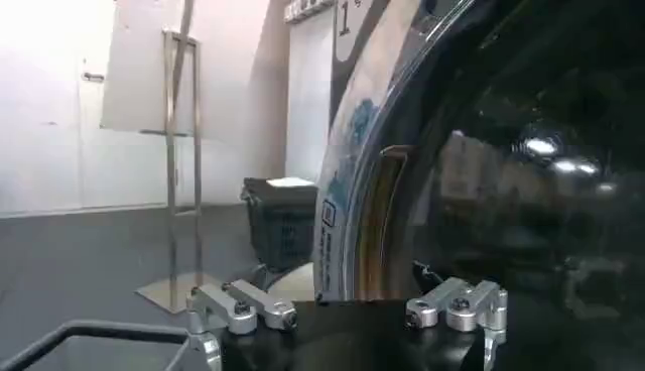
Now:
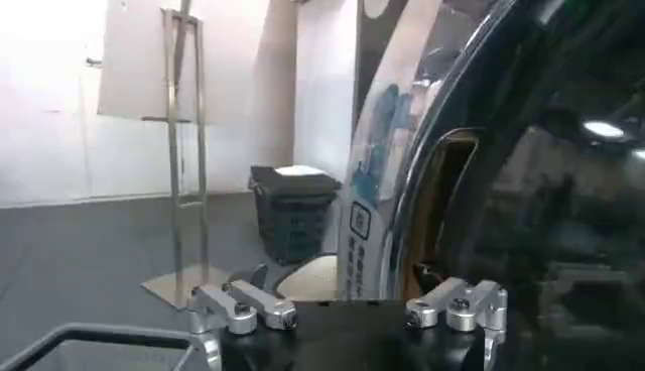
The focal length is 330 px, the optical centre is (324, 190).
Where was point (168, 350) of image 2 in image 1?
[169, 345]
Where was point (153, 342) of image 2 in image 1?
[153, 336]
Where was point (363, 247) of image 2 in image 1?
[325, 232]
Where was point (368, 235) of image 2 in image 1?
[328, 223]
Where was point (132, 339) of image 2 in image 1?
[133, 334]
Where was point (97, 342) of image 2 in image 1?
[100, 336]
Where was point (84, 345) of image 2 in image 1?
[88, 339]
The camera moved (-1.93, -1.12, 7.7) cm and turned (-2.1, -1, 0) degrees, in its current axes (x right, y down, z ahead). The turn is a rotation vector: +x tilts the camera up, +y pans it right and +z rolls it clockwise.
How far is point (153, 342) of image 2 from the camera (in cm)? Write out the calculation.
Same point in image 1: (153, 336)
Lens distortion: small
With the camera's turn undone = (153, 336) rotated by (2.1, 1, 0) degrees = (163, 321)
Disparity in y = 321 − 342 = -21 px
Pixels from centre = 321 − 190 = 131 px
Depth = (focal length × move down − pixels from centre × move ahead) / disparity = (330 × (-1.12) − 131 × 7.7) / (-21) = (-369.6 − 1008.7) / (-21) = -1378.3 / (-21) = 65.6 cm
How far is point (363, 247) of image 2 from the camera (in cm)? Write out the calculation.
Same point in image 1: (325, 232)
Lens distortion: small
With the camera's turn undone = (325, 232) rotated by (2.1, 1, 0) degrees = (331, 220)
Disparity in x = 331 − 363 = -32 px
Pixels from centre = 331 − 324 = 7 px
Depth = (focal length × move right − pixels from centre × move ahead) / disparity = (330 × (-1.93) − 7 × 7.7) / (-32) = (-636.9 − 53.9) / (-32) = -690.8 / (-32) = 21.6 cm
